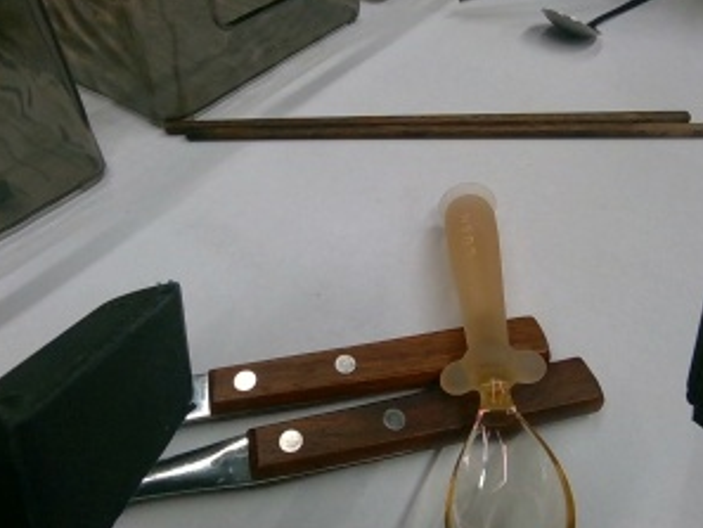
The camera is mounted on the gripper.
* **the spot at (x=346, y=316) distance to camera (m):** 0.167
* **the spot at (x=157, y=474) depth estimate (m):** 0.127
* **the spot at (x=29, y=46)–the spot at (x=687, y=185) distance (m):** 0.255
